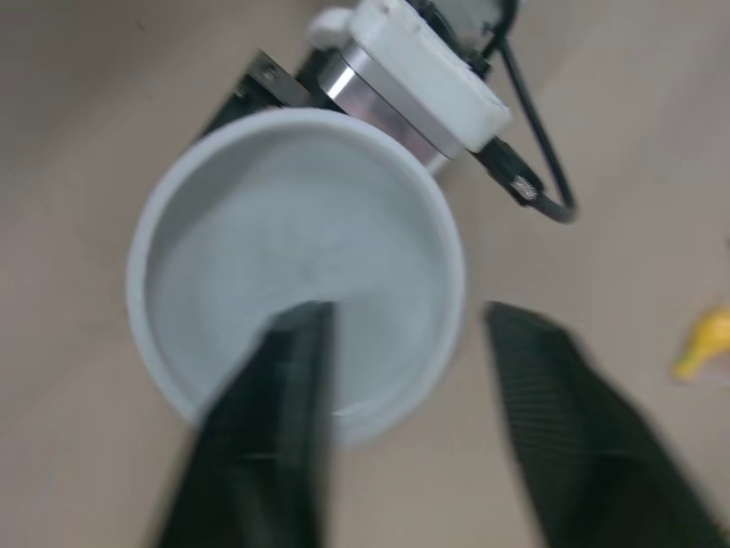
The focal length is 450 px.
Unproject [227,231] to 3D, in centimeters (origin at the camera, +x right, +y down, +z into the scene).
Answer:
(-3.1, -1.0, 9.8)

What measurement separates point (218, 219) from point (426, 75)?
0.055m

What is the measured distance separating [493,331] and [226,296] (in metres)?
0.058

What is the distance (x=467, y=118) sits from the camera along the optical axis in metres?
0.100

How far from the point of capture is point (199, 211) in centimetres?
9.2

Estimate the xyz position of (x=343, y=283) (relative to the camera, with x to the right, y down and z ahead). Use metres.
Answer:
(-0.006, 0.002, 0.107)

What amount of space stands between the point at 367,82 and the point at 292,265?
1.78 inches

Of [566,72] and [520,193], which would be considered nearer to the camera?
[520,193]

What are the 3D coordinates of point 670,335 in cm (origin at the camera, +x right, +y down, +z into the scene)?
(25.2, 5.0, 36.5)

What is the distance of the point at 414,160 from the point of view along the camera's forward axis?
0.321ft

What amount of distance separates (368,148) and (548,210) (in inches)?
2.77

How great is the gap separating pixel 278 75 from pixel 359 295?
0.296 ft

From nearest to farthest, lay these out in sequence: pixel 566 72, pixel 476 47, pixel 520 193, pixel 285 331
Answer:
pixel 285 331, pixel 520 193, pixel 476 47, pixel 566 72

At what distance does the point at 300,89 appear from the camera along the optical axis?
154 millimetres

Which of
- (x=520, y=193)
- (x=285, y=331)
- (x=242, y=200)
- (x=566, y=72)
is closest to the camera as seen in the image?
(x=285, y=331)

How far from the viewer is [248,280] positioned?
0.102 meters

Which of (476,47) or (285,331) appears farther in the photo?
(476,47)

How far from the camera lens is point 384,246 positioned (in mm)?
105

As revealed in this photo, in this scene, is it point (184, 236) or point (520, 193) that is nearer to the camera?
point (184, 236)

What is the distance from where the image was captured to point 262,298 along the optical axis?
0.102 meters

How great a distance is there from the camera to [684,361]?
37.1cm

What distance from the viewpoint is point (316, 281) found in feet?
0.352

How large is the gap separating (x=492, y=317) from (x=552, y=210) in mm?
66
